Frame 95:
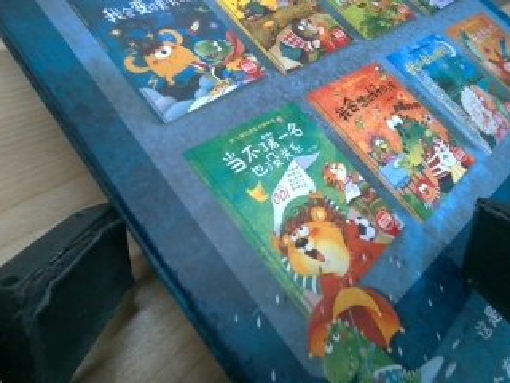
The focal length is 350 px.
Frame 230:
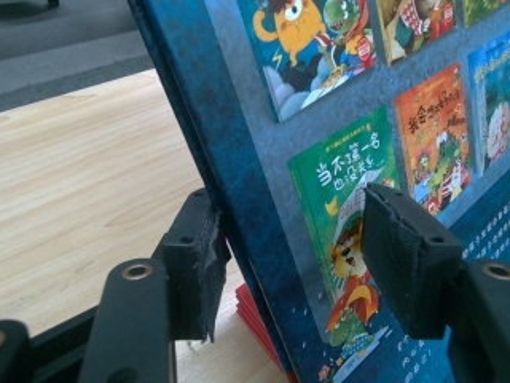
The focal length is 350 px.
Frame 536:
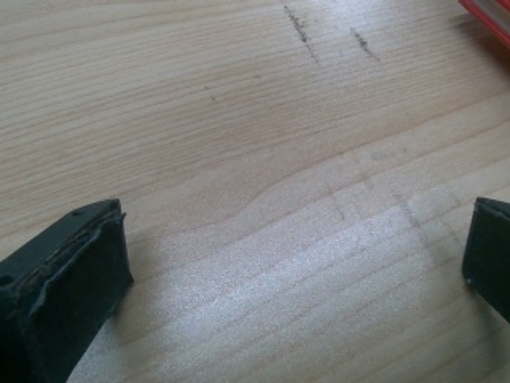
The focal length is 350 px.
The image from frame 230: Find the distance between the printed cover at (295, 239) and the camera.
The printed cover at (295, 239) sits about 3.5 inches away.
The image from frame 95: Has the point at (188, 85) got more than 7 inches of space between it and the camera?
no
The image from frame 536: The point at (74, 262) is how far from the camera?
Somewhere near 2.5 inches.
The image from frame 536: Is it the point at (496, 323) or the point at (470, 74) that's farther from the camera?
The point at (470, 74), I'd say.
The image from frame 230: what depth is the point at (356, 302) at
Roughly 4.2 inches.
